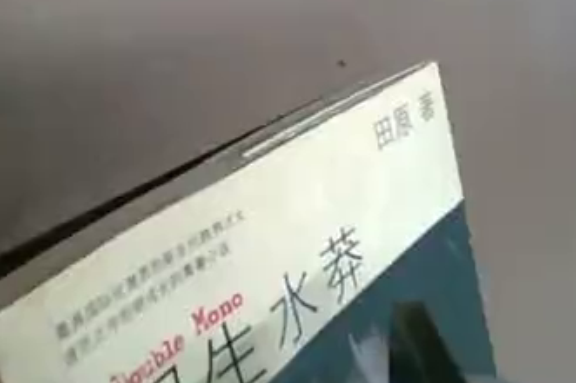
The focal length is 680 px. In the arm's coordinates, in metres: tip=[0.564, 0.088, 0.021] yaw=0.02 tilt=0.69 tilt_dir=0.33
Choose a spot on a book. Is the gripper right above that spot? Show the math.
Book: pixel (261, 314)
Where the gripper would land: (211, 313)
Error right in the image: about 0.012 m
Error up in the image: about 0.000 m
Image right, in the arm's axes = (cos(yaw), sin(yaw)) = (cos(0.02), sin(0.02)) = (1.000, 0.020)
Image up, in the arm's axes = (-sin(yaw), cos(yaw)) = (-0.020, 1.000)
Move = error right * image right + error up * image up = 0.012 * (1.000, 0.020) + 0.000 * (-0.020, 1.000) = (0.012, 0.000) m
Goal = tip + move = (0.564, 0.088) + (0.012, 0.000) = (0.576, 0.088) m
Distance to move = sqrt(0.012^2 + 0.000^2) = 0.012 m
Lined up (within 0.02 m)? 0.012 < 0.02, so yes
